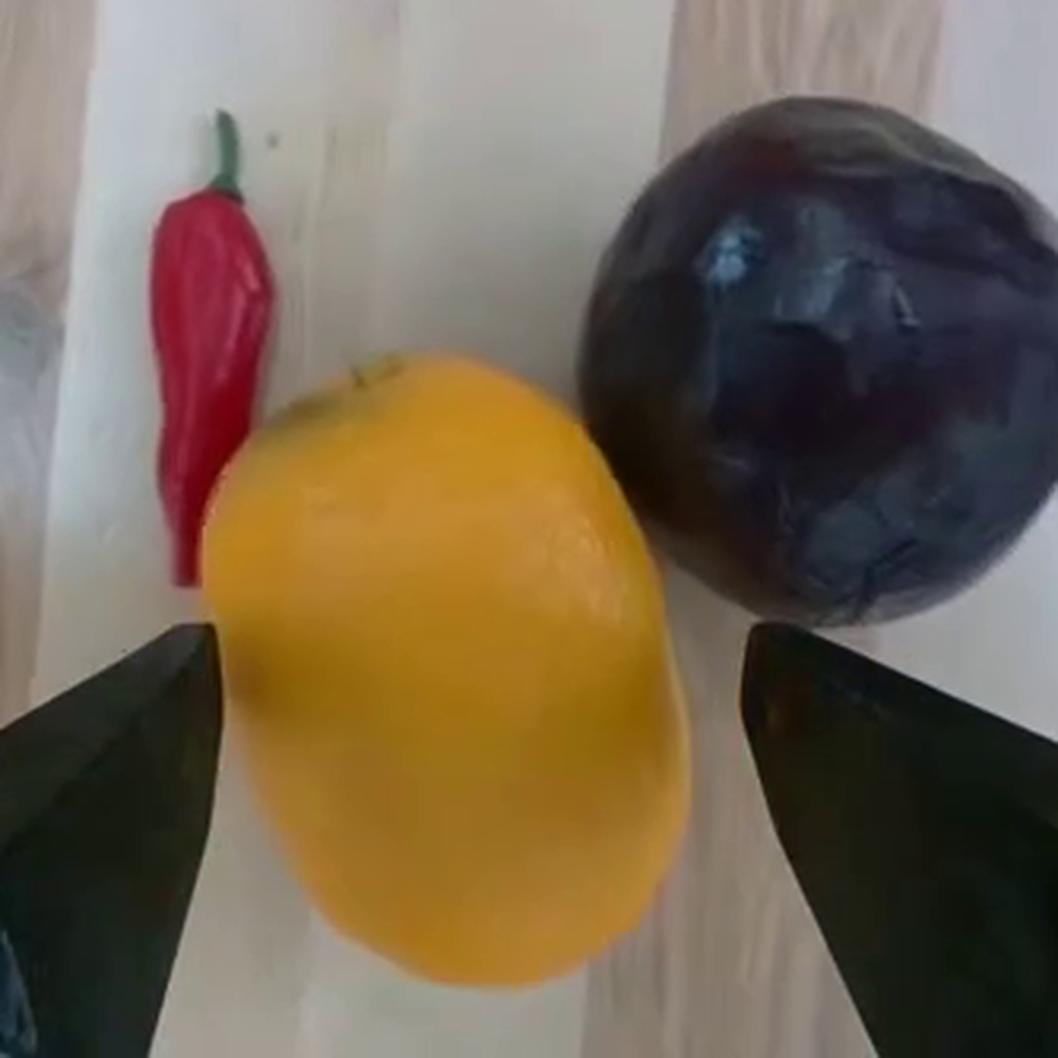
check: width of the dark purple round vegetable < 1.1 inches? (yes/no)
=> no
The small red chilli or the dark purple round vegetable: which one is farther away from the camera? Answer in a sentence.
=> I'd go with the small red chilli.
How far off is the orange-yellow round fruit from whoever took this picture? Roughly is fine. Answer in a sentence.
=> It's about 4 inches away.
